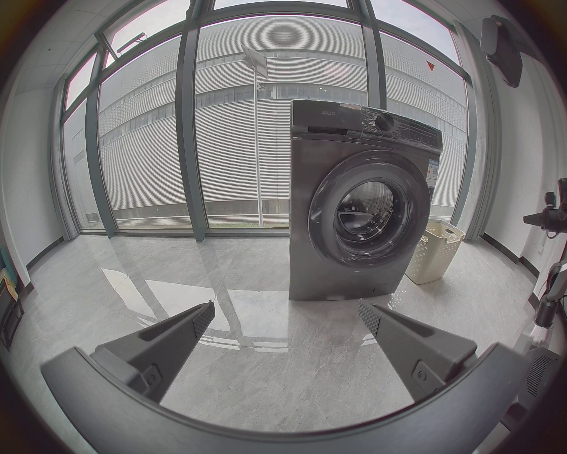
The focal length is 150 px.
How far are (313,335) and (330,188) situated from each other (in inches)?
23.10

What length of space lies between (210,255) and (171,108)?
1275 mm

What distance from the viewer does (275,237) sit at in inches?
52.56

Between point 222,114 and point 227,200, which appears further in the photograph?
point 227,200

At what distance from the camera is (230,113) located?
0.978m

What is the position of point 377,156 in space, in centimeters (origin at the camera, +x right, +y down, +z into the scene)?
(30.4, -22.5, 42.0)

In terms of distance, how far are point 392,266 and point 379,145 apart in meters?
0.526

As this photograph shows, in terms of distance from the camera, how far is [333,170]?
43.0cm

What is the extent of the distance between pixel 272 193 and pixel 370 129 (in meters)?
0.958

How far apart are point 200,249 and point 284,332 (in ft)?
3.091

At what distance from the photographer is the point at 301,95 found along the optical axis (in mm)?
925

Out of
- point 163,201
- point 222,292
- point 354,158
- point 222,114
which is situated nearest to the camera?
point 354,158

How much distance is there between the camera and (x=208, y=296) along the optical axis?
741 millimetres

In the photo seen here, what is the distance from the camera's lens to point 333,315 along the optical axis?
2.119 feet

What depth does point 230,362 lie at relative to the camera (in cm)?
44.4

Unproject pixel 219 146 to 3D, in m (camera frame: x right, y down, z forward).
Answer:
(-0.512, -0.640, 1.092)

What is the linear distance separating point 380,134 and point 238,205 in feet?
3.827

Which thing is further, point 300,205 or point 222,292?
point 222,292

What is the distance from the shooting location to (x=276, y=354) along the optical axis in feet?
1.600

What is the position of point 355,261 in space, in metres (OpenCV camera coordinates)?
(0.303, 0.146, 0.600)

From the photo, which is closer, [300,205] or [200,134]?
[300,205]

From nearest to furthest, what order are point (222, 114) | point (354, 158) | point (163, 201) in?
1. point (354, 158)
2. point (222, 114)
3. point (163, 201)

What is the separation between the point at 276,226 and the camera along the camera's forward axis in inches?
54.93
